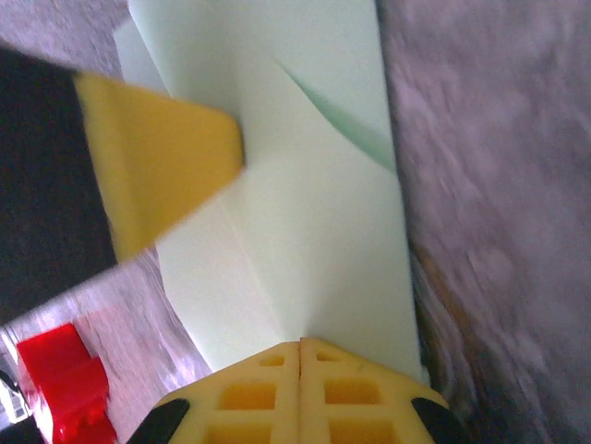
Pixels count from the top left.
Operator: Is the surface at [78, 334] more remote from the camera than the surface at [410, 372]?
Robot: yes
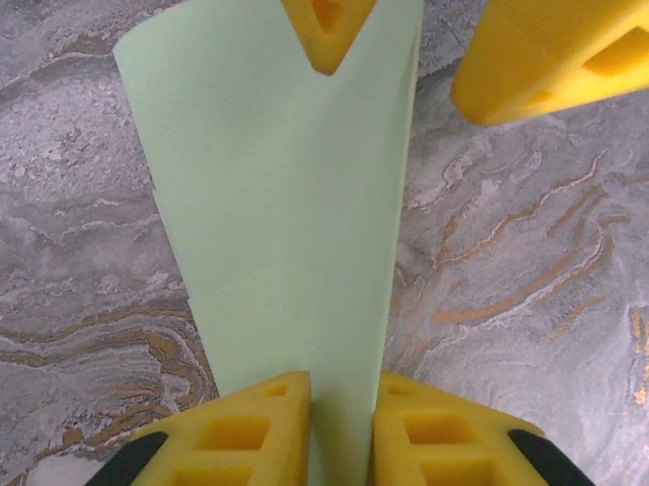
Operator: Is the surface at [216, 449] more remote from the camera than the surface at [14, 190]?
Robot: no
